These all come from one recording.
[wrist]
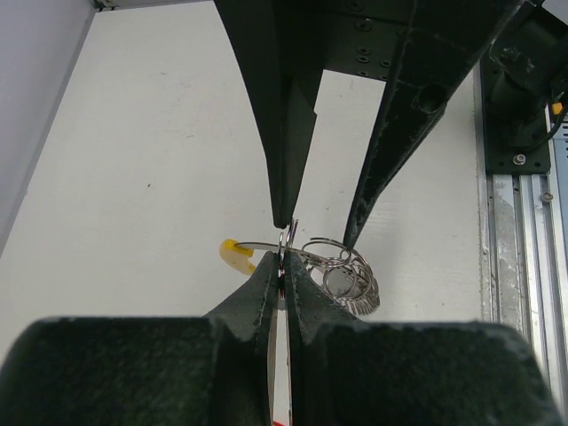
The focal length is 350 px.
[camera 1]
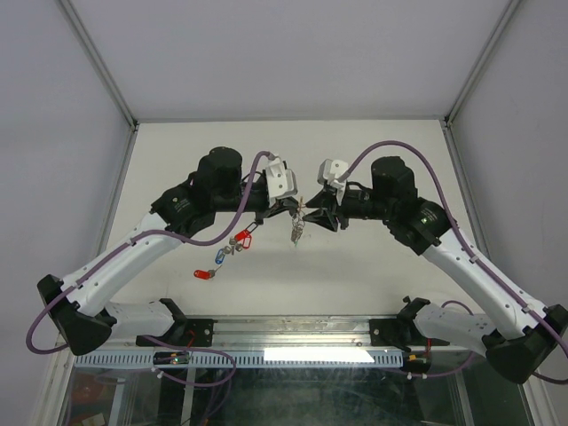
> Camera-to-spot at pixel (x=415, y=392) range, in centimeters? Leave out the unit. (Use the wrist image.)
3.0
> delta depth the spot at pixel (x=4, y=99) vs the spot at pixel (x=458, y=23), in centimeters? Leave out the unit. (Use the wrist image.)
49.3
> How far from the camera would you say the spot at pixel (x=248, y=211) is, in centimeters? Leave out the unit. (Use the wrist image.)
48.7
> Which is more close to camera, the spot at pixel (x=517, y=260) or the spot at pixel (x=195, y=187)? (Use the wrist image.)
spot at pixel (x=517, y=260)
